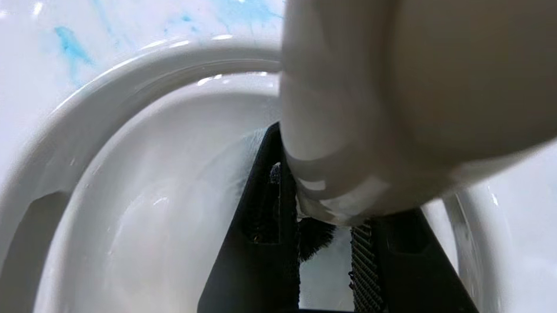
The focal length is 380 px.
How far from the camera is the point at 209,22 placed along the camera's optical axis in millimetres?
193

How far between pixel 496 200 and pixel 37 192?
25.6 cm

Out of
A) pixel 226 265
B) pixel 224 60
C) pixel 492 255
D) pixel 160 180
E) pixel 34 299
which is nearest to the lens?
pixel 226 265

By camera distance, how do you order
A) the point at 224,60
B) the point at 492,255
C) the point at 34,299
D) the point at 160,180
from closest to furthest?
the point at 492,255 < the point at 224,60 < the point at 34,299 < the point at 160,180

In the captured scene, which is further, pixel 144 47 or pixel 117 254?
pixel 117 254

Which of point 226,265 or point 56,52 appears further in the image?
point 56,52

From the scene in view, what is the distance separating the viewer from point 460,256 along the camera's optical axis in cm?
23.7

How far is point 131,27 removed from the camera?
0.197m

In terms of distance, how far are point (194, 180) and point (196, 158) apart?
24mm

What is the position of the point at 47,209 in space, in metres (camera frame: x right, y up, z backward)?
(-0.151, -0.034, -0.248)

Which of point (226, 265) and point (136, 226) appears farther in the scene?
point (136, 226)

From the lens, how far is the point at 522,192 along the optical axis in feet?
0.592

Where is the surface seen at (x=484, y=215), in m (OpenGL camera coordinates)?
(0.102, -0.029, -0.186)

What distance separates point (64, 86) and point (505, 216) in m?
0.235

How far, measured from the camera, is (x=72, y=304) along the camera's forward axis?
0.949 feet

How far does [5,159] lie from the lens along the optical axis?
205 millimetres

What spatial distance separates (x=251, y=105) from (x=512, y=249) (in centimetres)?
18.8

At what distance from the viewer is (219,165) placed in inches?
13.21

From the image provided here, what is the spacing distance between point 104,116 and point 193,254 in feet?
0.557

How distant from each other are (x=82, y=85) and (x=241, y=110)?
0.118 metres

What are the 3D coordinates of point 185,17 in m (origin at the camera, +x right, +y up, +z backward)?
(-0.048, 0.071, -0.194)

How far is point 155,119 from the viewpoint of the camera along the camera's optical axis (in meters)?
0.263

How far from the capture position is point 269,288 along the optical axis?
0.075 m
